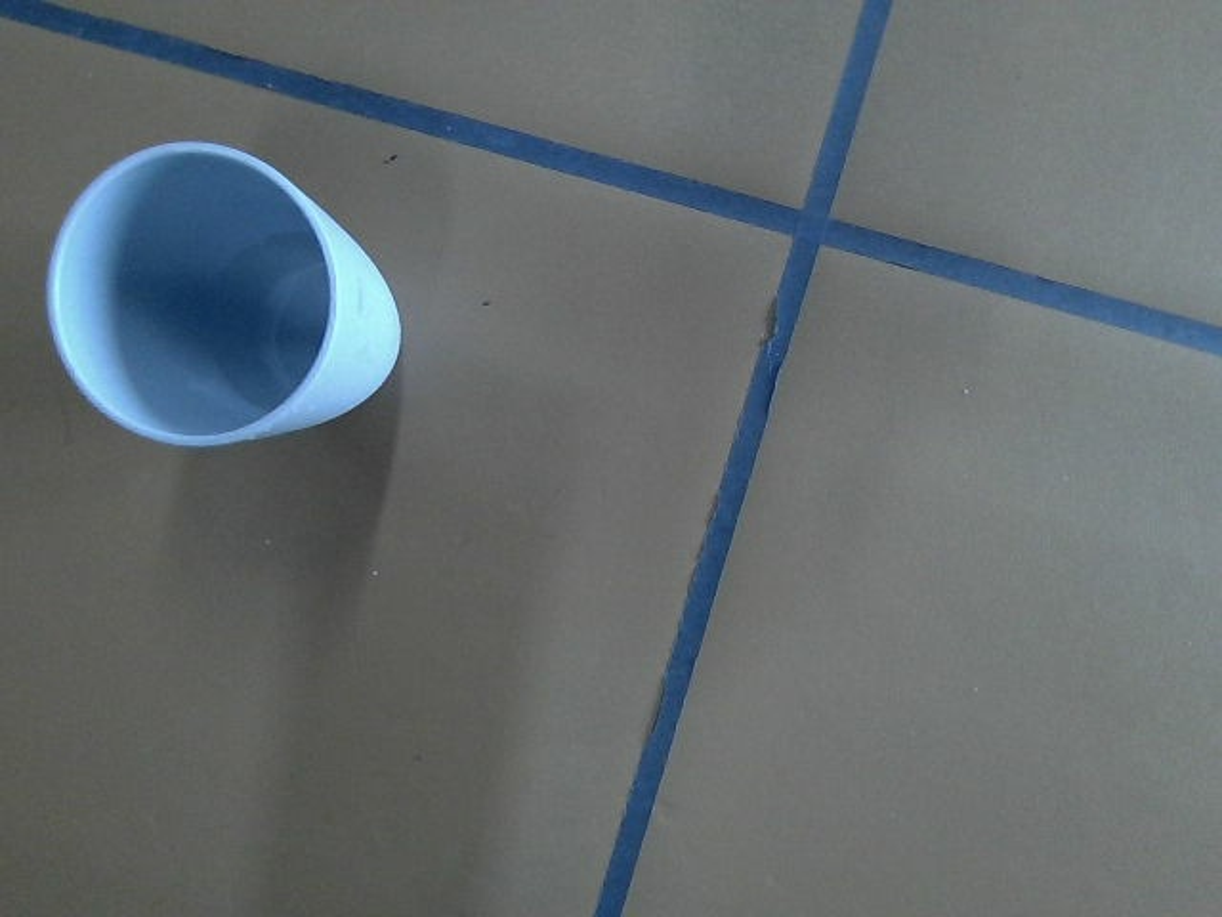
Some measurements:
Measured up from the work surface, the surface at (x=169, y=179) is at 9.3 centimeters.
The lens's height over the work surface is 33.3 centimeters.
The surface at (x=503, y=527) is 0.0 centimeters above the work surface.
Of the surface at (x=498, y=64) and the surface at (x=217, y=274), the surface at (x=498, y=64) is lower.
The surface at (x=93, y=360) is 9.7 centimeters above the work surface.
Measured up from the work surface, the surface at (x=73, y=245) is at 10.2 centimeters.
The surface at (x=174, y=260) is 6.1 centimeters above the work surface.
